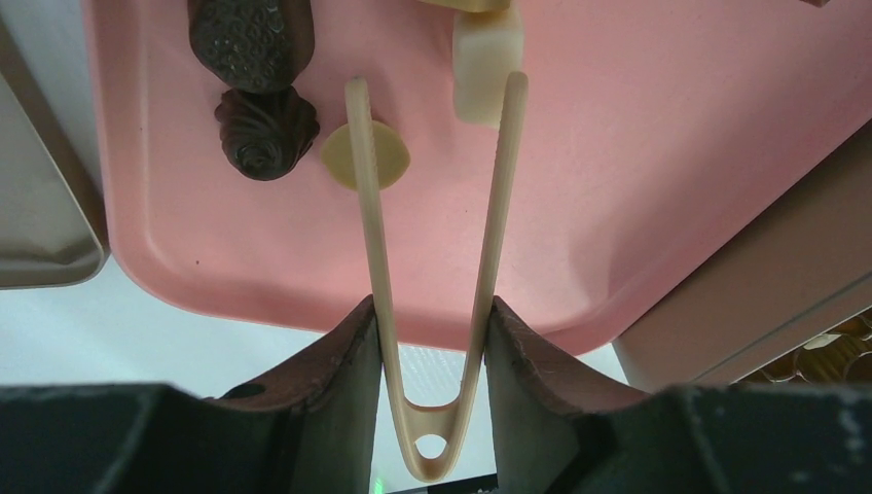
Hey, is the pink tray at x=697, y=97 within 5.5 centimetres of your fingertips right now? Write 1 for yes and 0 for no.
0
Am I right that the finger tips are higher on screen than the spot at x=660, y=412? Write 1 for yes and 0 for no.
1
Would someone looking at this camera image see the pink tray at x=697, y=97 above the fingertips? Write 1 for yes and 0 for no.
1
